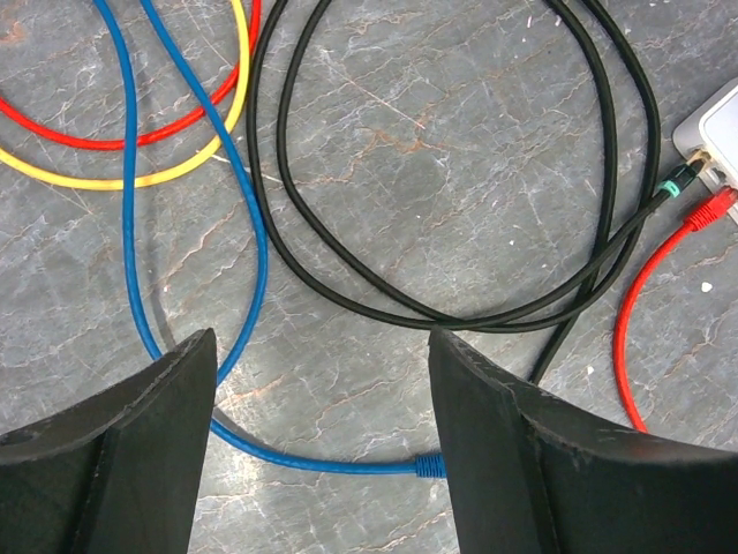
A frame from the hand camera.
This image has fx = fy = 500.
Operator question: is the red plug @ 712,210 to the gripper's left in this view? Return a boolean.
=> false
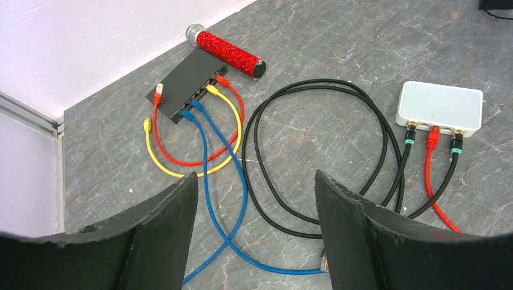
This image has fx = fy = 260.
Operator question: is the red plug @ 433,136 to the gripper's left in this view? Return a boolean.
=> false
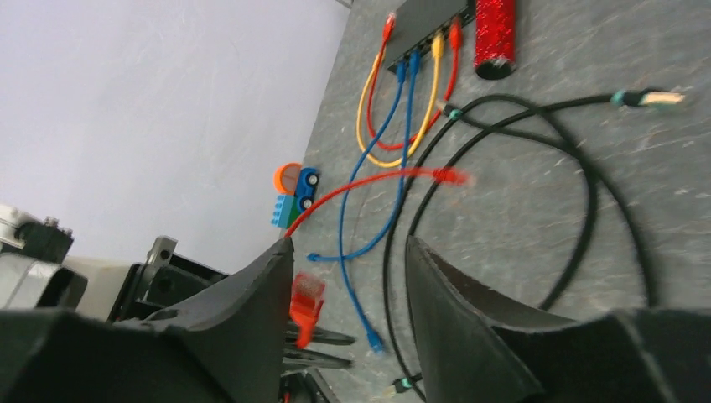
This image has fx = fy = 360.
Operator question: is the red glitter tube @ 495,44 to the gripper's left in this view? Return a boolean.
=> false
